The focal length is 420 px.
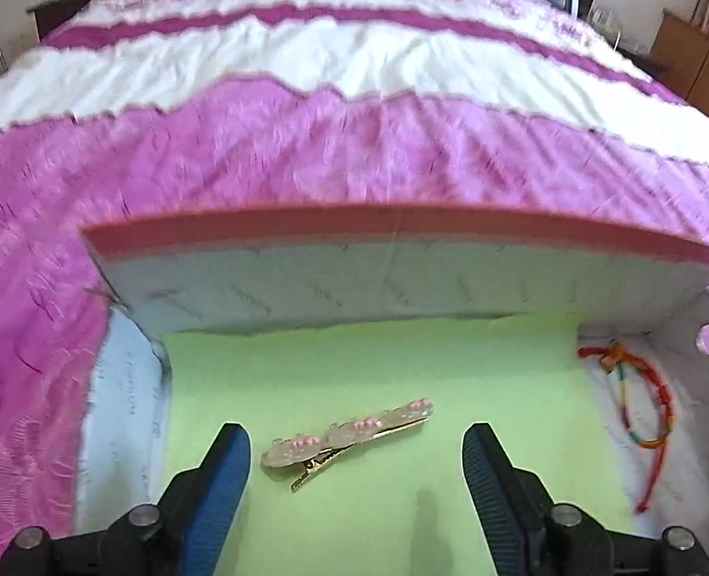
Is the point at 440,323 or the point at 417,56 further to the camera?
the point at 417,56

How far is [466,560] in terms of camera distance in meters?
0.126

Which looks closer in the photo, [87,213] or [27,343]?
[27,343]

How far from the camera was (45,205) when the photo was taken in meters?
0.209

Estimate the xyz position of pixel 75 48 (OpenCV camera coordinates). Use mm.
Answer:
(-435, -396, 469)

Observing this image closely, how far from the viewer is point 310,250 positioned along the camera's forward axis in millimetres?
125

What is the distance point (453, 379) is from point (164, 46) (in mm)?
536

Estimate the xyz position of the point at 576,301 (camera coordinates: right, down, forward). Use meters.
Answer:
(0.099, 0.004, 0.168)

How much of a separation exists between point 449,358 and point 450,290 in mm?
36

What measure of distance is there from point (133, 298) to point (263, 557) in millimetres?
101

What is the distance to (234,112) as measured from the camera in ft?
0.929

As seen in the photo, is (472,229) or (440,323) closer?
(472,229)

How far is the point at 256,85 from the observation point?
0.318 m

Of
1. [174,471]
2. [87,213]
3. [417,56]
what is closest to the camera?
[174,471]

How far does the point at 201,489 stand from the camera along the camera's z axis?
7.9 centimetres

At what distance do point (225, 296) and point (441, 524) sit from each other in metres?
0.114

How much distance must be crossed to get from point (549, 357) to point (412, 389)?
0.241 ft

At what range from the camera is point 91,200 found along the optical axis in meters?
0.201

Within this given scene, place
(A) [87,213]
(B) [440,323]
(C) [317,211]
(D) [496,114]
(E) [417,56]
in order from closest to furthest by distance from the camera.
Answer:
(C) [317,211], (B) [440,323], (A) [87,213], (D) [496,114], (E) [417,56]

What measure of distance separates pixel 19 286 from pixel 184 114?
0.171 metres

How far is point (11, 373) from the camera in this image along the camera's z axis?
143 mm

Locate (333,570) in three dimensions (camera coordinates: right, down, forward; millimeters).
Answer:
(-7, 98, 120)

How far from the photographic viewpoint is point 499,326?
175 mm
